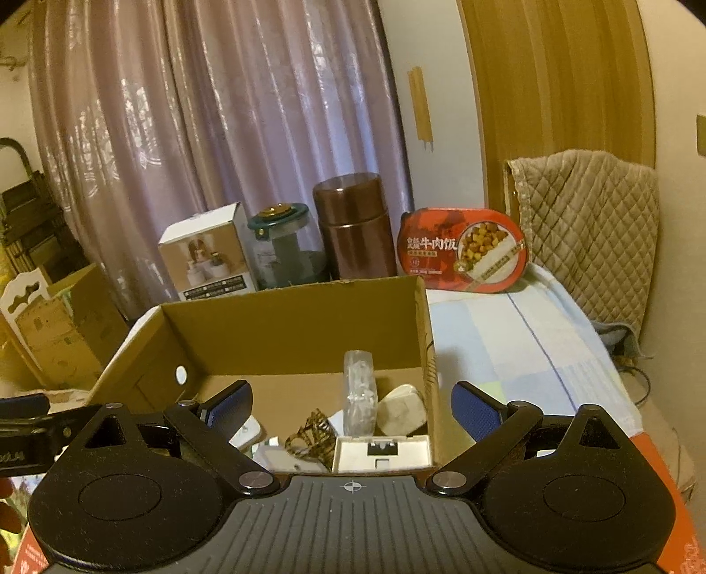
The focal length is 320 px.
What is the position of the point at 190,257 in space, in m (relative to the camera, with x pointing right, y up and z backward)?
(-0.250, 0.076, -0.468)

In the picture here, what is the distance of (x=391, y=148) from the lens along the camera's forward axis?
4.064 feet

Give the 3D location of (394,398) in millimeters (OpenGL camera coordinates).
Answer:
(41, -88, -306)

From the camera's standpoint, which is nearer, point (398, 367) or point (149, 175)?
point (398, 367)

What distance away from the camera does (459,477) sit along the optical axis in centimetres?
5.7

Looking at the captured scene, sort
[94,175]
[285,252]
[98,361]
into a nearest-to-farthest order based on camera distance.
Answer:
[285,252] < [98,361] < [94,175]

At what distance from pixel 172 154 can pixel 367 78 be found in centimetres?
90.0

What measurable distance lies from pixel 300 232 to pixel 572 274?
0.517 meters

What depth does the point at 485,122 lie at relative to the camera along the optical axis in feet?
1.558

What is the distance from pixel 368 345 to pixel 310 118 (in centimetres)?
112.5

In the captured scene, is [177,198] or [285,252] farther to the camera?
[177,198]

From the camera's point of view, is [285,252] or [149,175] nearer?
[285,252]

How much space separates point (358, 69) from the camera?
107.4 cm

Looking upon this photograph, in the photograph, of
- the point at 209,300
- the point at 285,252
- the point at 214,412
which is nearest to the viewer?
the point at 214,412

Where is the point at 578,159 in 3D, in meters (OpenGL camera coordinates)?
(0.418, 0.270, -0.459)

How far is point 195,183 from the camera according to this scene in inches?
49.62

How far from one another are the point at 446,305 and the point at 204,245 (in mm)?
381

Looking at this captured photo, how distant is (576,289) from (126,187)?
1.771 m

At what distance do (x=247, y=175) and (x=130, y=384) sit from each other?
1172mm

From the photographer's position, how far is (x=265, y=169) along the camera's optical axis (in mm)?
1306

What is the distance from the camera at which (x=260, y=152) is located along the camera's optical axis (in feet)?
4.133

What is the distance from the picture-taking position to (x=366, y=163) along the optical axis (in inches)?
51.25

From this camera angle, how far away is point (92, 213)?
1.290 m
